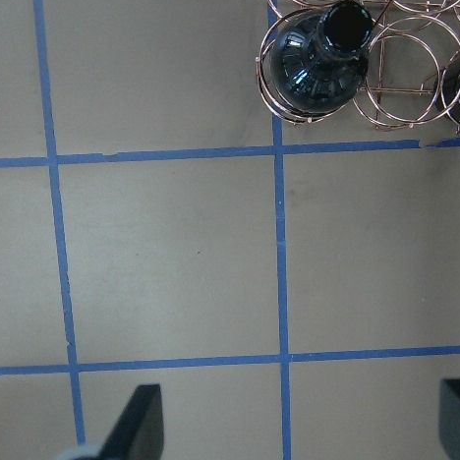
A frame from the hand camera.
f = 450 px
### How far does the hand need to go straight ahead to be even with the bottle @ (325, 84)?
0.163 meters

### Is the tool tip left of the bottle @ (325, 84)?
yes

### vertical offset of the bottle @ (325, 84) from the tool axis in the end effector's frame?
0.140 meters up

